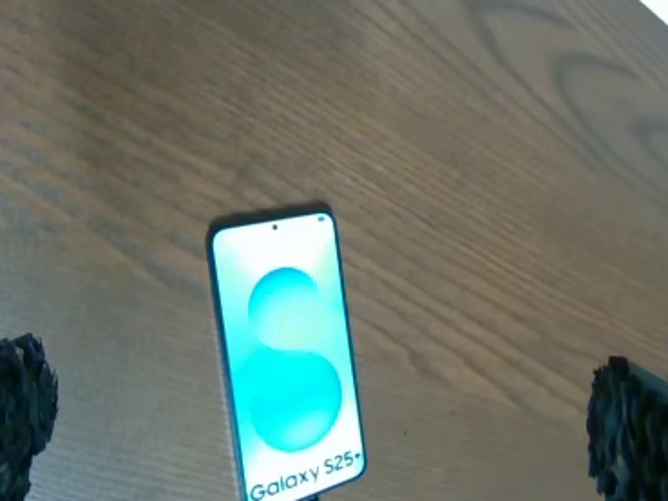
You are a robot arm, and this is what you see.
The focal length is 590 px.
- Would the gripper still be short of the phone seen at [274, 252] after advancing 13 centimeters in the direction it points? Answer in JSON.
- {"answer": true}
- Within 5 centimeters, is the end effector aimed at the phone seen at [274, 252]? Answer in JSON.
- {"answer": false}
